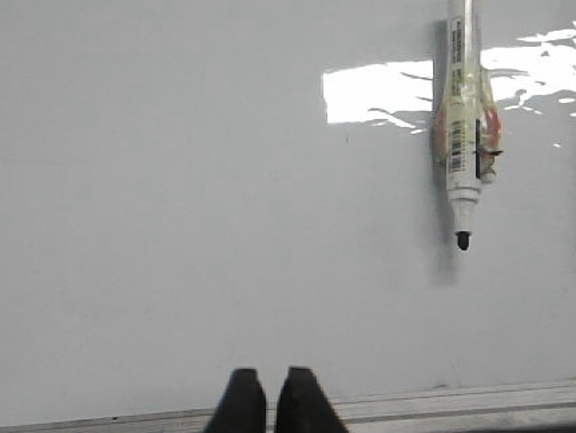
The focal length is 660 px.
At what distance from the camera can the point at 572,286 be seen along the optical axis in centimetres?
29.4

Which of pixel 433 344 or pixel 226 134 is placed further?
pixel 226 134

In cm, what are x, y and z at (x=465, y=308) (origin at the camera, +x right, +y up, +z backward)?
(7.8, -4.0, -29.2)

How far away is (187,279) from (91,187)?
6.7cm

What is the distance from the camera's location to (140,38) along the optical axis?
342 mm

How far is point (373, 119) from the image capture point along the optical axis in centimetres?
32.3

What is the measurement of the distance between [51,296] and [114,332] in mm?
35

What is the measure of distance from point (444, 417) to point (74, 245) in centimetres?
18.3

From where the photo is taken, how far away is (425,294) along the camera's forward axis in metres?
0.295

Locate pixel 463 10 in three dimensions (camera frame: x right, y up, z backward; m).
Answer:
(0.082, 0.097, -0.315)

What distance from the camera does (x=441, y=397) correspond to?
280 mm

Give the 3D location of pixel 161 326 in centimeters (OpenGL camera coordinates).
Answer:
(-5.7, -5.0, -29.4)

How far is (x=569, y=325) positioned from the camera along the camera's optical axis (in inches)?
11.38

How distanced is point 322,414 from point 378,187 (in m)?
0.224

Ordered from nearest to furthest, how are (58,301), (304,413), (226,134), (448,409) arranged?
(304,413), (448,409), (58,301), (226,134)

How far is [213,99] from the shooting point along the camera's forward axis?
329 millimetres

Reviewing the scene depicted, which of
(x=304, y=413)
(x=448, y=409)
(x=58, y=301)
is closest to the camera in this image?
(x=304, y=413)

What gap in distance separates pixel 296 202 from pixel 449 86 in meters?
0.088

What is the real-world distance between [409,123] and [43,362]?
203mm

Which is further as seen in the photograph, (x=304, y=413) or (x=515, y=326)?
(x=515, y=326)

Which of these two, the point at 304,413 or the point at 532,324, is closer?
the point at 304,413

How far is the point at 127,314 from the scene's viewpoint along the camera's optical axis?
297mm

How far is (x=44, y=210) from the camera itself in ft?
1.029
